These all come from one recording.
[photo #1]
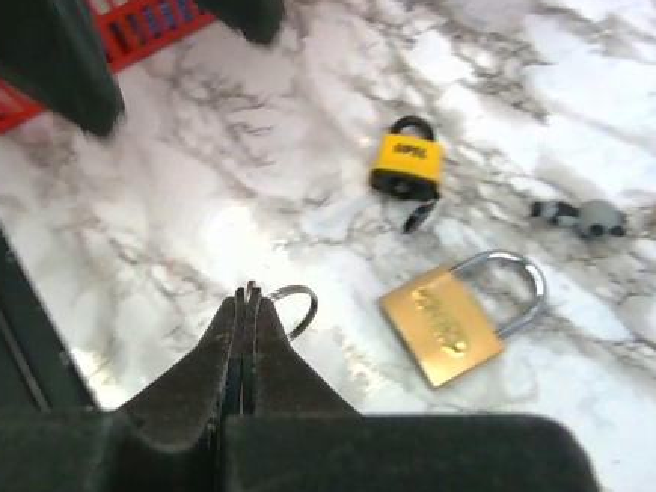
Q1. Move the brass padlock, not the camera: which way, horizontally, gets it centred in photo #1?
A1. Left

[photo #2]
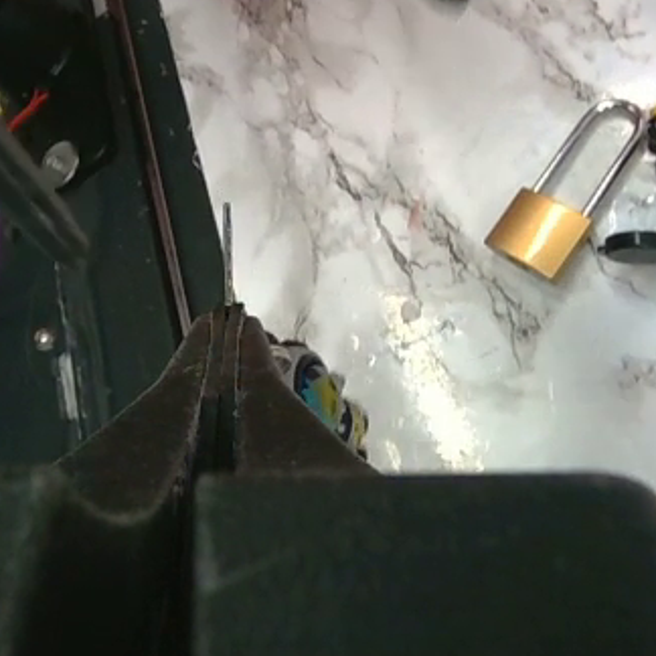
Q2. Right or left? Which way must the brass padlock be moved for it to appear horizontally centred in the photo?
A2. Left

